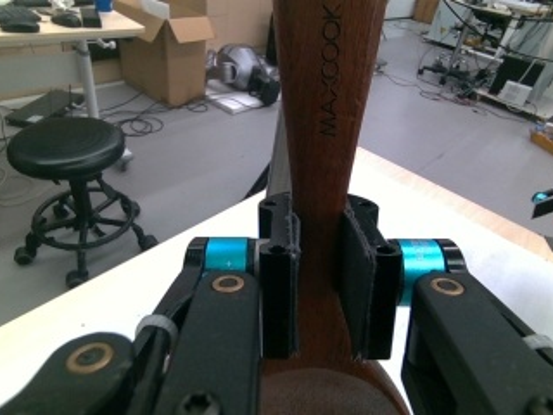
Q: Does the camera see the spot at 246,300 from a shorter distance than the spot at 33,52?
A: Yes.
Q: How far into the scene is the spot at 147,82, counting from the camera?
A: Approx. 2.46 metres.
Q: Estimate the distance that separates the spot at 246,300 and the spot at 348,89.
A: Approx. 0.05 metres.
Q: Quick one: depth of the spot at 152,187?
A: Approx. 1.72 metres.
Q: Which object lies further away from the lens, the spot at 348,89 or the spot at 527,187?
A: The spot at 527,187.
